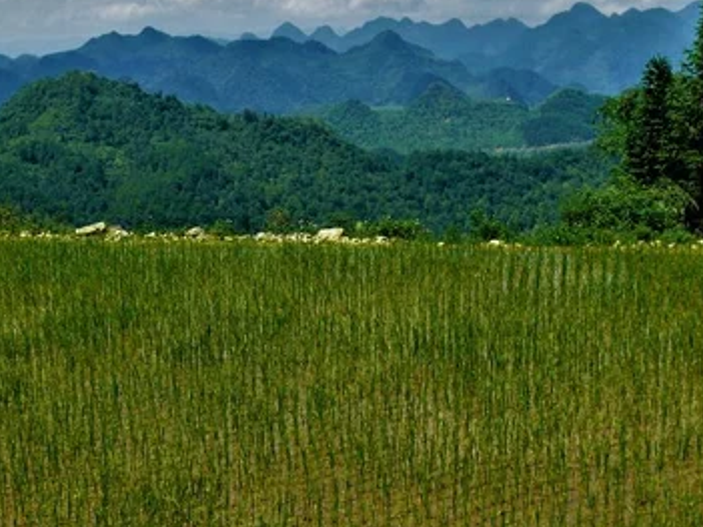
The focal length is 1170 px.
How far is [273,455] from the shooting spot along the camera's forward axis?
692 centimetres

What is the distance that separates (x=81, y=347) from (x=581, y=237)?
889 cm

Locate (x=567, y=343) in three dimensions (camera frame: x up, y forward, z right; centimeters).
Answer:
(-63, 928, 169)

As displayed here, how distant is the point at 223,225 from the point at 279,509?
11.0 metres

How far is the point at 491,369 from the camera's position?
862 cm

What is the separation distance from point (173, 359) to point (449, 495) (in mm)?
3203

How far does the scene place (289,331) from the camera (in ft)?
32.1

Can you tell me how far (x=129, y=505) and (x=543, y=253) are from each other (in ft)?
26.6

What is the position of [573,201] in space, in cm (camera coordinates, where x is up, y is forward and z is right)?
(124, 2386, 444)

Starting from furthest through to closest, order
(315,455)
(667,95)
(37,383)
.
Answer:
(667,95), (37,383), (315,455)

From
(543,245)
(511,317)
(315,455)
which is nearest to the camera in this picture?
(315,455)

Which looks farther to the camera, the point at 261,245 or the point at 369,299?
the point at 261,245

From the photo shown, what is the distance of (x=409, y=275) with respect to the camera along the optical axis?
12.1m

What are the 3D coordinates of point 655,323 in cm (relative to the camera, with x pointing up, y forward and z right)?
(-50, 991, 252)

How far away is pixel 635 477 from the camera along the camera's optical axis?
6613 millimetres

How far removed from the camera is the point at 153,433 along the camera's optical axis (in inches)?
287

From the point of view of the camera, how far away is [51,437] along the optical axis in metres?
7.12

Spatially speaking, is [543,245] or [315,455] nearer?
[315,455]

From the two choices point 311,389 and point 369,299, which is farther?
point 369,299

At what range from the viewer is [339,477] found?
6668 millimetres

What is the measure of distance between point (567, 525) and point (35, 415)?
3.57m

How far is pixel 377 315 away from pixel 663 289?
2792mm

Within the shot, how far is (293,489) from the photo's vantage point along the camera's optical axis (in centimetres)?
647
